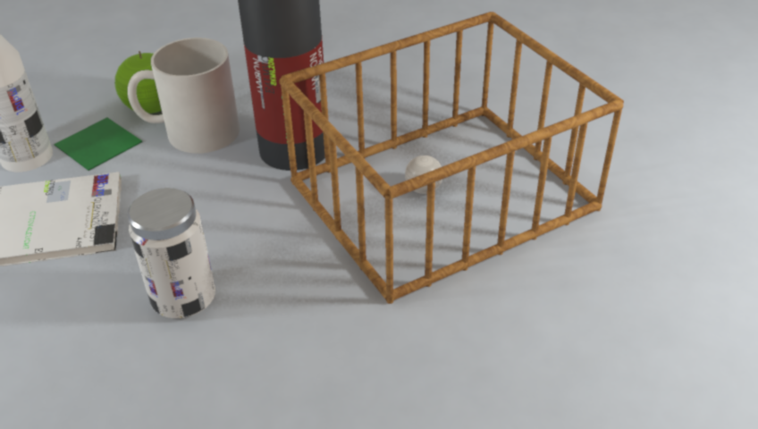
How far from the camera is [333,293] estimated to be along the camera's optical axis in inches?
32.98

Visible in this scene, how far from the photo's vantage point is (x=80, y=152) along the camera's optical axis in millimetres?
1022

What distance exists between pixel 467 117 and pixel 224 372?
1.549 feet

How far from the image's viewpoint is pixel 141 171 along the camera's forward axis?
3.265 ft

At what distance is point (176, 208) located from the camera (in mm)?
754

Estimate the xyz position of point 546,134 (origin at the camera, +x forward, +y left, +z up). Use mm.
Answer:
(794, -162, 77)

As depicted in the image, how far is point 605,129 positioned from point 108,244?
0.617 meters

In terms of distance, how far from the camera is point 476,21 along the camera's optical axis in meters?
0.965

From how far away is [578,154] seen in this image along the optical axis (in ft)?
2.768

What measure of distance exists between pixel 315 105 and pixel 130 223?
0.287 m

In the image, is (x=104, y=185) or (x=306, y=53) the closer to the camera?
(x=306, y=53)

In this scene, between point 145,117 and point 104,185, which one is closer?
point 104,185

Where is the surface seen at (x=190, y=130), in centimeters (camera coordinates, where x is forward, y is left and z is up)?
(99.7, 22.9, 10.3)

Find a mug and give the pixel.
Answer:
(192, 98)

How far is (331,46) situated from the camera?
121.2 cm

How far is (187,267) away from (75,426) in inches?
6.67

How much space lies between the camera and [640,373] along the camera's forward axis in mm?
756

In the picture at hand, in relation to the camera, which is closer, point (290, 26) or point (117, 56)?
point (290, 26)
